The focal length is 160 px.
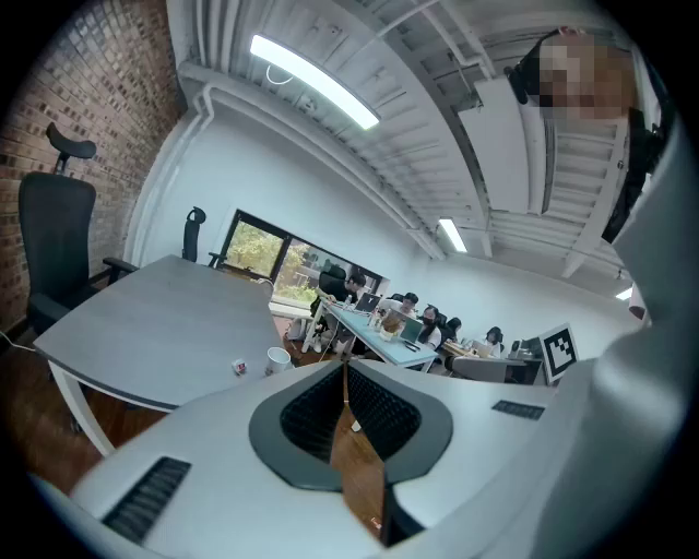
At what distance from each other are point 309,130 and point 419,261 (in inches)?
159.32

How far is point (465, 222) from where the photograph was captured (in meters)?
2.740

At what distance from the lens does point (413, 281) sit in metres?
4.374

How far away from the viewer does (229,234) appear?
2.069m

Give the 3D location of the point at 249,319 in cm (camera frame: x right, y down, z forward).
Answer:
(-47.2, 21.7, 74.8)

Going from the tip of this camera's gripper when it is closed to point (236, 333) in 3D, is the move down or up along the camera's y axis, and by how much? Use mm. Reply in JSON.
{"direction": "down", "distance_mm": 185}

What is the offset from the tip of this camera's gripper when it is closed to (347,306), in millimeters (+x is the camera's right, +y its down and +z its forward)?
(36, 261, 1585)

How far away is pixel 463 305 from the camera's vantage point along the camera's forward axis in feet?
10.851

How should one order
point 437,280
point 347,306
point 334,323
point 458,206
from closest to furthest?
point 347,306 → point 334,323 → point 458,206 → point 437,280

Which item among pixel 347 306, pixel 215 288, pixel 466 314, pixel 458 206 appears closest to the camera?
pixel 215 288

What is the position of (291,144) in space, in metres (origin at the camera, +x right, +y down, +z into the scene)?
(-0.769, -1.937, 1.975)

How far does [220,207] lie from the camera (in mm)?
1767

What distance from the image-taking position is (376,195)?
2.410 meters

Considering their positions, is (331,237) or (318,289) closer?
(318,289)

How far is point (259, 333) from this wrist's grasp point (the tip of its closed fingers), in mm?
719

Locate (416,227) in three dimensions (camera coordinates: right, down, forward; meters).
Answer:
(1.434, -0.957, 3.004)

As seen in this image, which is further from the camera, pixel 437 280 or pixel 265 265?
pixel 437 280

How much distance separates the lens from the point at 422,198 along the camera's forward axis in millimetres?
2757

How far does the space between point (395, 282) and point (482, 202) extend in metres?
2.719

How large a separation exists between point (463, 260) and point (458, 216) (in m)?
1.425

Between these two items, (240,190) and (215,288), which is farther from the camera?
(240,190)

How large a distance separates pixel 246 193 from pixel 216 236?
700 mm

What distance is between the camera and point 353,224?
119.52 inches

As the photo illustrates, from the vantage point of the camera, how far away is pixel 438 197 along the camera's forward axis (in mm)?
2498

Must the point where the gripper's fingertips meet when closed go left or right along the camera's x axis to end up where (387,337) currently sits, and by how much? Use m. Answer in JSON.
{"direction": "right", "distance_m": 0.347}

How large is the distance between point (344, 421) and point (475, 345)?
7.111 feet

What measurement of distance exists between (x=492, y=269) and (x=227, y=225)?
16.920ft
